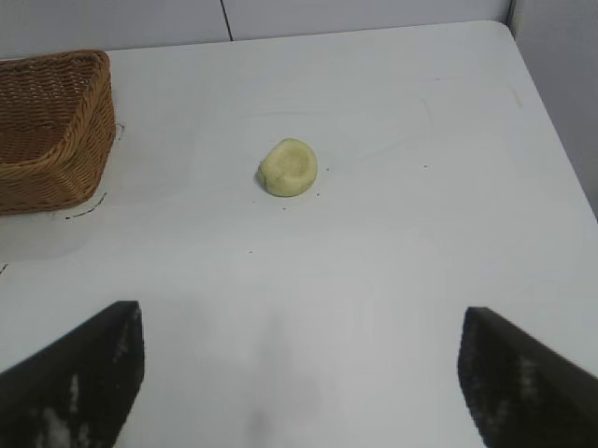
- Please report the distance between the lens and the pastry near x=288, y=167. Give it in centimetres. Tell me briefly.
- Close to 47.4 cm.
- please estimate depth for pixel x=187, y=110
Give it in centimetres. Tell me briefly.
- 60.6 cm, roughly.
- Tell me the distance between the camera and pixel x=331, y=391. Give it in centimetres. Tell me briefly.
- Somewhere near 34.4 cm.
- From the camera's viewpoint, is pixel x=64, y=72 closer in than pixel x=444, y=329?
- no
- How far from the camera would you say pixel x=449, y=266 is? Give it in centimetres. Tell me briefly.
- 40.8 cm from the camera.
- Guess how far pixel x=48, y=309 is from the lens. Give it in centimetres. Tell me briefly.
- 41.8 cm from the camera.
- How much distance separates the camera from pixel x=480, y=273? Give it in centimetres. Tell me briefly.
- About 40.1 cm.
